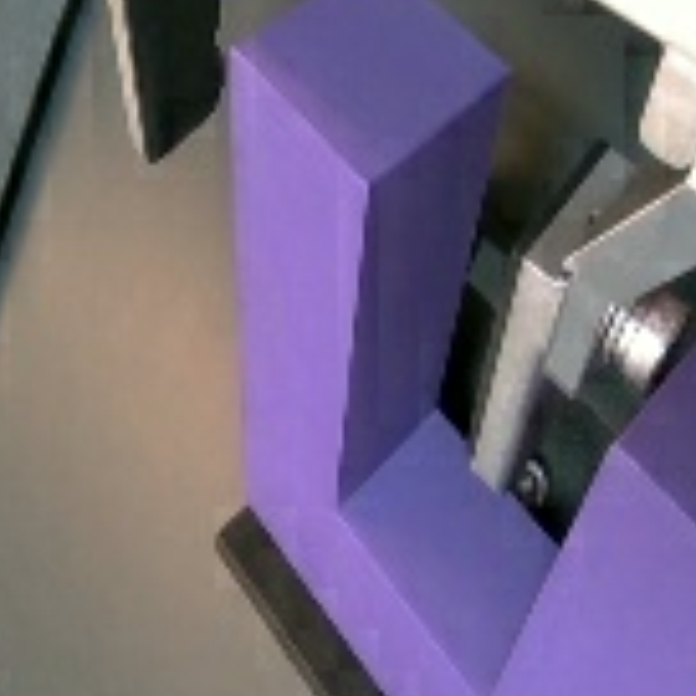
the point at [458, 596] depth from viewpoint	15.3 centimeters
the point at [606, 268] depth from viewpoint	10.6 centimeters
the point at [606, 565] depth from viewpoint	10.3 centimeters
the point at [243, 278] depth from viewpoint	14.9 centimeters
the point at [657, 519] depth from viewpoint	9.3 centimeters
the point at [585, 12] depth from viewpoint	18.9 centimeters
